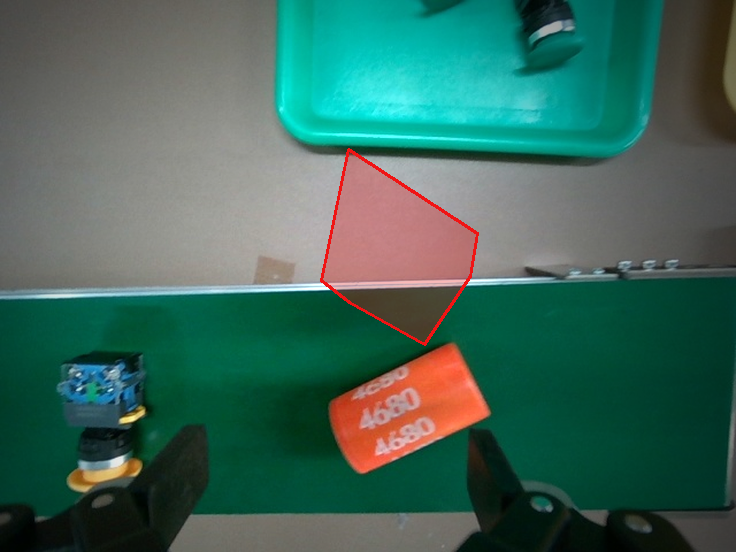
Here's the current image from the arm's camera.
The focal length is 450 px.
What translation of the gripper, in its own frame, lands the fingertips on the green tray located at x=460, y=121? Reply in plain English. 3.0 in right, 6.1 in up and 6.9 in forward to reach the green tray located at x=460, y=121.
